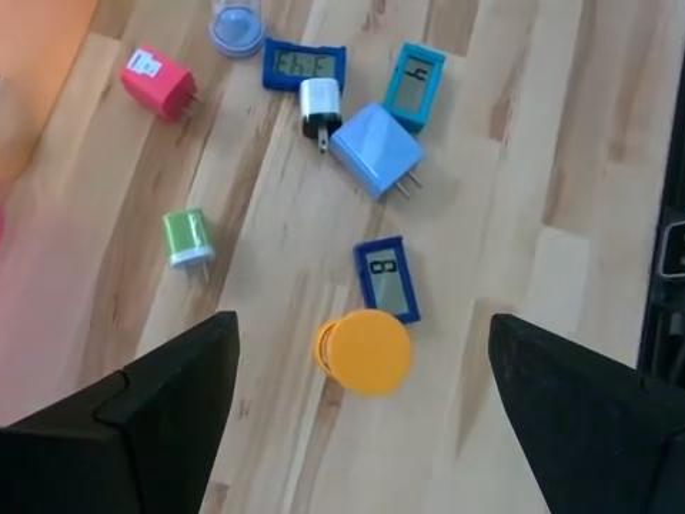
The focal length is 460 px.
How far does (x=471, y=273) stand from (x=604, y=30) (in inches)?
9.73

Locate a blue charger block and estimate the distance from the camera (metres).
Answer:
(376, 147), 0.333 metres

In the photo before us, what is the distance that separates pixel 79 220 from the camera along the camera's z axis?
32.3cm

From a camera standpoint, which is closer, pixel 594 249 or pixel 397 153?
pixel 397 153

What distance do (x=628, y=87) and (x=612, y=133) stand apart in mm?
45

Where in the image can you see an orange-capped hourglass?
(364, 351)

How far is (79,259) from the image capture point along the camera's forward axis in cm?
31.8

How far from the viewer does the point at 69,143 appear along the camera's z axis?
13.02 inches

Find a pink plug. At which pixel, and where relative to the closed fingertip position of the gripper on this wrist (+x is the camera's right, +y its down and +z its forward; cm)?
(157, 83), offset (-13.2, -14.0, 20.3)

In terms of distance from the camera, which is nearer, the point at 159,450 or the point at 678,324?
the point at 159,450

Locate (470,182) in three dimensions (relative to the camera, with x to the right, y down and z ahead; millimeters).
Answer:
(99, -58, 365)

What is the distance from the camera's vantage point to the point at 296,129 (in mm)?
355

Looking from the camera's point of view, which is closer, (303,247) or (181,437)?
(181,437)

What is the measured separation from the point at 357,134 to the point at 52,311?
0.25 metres

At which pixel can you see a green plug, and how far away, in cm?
(187, 236), 30.3 cm

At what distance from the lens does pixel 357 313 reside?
239 mm

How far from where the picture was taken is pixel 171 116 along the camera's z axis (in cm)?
33.5

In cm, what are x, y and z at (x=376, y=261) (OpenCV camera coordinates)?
(2.4, 0.4, 33.4)

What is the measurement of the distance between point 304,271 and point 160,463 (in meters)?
0.27

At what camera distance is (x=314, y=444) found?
31.8 cm

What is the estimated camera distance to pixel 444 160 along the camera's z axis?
1.200 ft
